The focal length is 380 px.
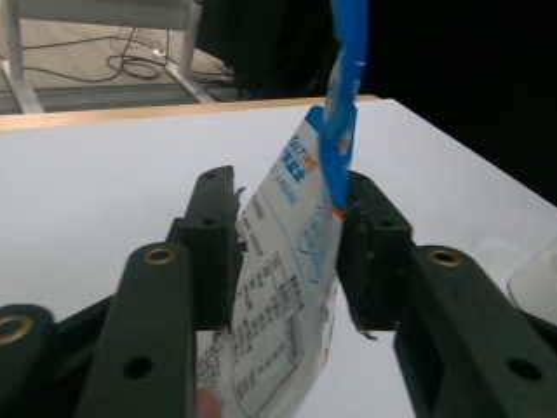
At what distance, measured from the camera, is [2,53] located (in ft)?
5.034

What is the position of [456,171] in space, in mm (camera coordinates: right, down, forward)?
(231, -49, 504)

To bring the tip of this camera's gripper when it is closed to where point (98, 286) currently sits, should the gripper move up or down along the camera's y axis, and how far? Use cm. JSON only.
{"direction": "down", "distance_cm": 4.2}

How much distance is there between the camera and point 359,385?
0.219 metres

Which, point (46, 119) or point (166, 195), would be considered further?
point (46, 119)

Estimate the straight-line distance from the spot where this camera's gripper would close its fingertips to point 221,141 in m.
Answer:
0.268

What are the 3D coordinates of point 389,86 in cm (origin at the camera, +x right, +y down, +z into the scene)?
(41.6, -46.5, 145.6)

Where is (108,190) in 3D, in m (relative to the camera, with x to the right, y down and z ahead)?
(-0.122, -0.013, 0.264)

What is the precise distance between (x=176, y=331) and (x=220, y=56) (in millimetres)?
2118

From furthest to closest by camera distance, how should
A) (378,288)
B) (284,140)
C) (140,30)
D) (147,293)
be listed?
(140,30) > (284,140) > (378,288) > (147,293)

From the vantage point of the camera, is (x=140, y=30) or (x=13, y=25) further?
(x=140, y=30)

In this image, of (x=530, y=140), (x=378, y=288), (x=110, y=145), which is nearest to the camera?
(x=378, y=288)

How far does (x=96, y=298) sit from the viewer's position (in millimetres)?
201

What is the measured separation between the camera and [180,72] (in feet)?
6.377

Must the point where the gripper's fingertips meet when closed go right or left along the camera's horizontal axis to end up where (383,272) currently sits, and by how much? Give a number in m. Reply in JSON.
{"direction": "right", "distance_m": 0.020}

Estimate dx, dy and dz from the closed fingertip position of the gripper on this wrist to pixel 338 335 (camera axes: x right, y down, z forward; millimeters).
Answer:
(34, 77, 128)

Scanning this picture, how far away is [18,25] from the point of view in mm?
1299

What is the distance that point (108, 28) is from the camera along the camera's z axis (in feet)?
6.976

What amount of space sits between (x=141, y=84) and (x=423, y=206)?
170.8cm

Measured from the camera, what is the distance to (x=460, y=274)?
72 mm

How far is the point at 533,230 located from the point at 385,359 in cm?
31.4

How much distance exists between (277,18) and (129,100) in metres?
0.763

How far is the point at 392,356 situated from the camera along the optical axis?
24.2cm

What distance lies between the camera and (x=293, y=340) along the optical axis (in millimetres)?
108

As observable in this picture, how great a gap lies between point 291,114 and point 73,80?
5.019ft

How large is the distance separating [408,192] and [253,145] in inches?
6.86

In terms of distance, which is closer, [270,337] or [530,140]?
[270,337]
